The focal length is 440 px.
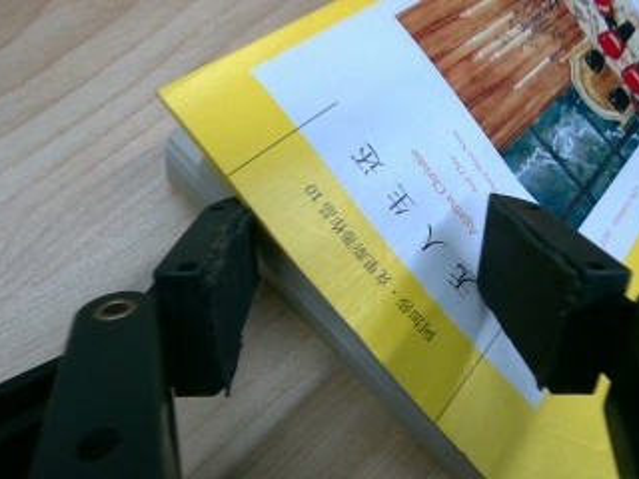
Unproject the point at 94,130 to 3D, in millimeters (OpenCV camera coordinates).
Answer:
(-62, -30, 122)

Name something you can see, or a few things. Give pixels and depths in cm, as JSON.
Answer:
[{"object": "book", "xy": [476, 150], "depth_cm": 11.3}]

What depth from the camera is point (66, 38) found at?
13.2cm

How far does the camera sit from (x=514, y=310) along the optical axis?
7.8 centimetres

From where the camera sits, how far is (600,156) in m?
0.132

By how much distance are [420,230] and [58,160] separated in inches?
3.75

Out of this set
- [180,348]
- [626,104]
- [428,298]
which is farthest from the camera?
[626,104]

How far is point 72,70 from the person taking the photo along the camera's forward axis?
12.8 centimetres

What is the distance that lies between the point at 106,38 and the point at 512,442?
15.6cm

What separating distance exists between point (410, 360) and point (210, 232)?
47mm

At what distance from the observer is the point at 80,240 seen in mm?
110

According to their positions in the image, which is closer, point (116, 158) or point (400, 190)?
point (400, 190)

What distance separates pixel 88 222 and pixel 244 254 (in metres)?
0.054

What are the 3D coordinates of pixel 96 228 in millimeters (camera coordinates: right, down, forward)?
(-56, -3, 112)

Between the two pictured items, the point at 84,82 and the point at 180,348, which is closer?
the point at 180,348

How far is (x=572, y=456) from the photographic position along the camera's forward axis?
0.096 meters

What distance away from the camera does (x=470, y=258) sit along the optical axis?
98 mm

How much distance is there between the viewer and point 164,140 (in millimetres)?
126
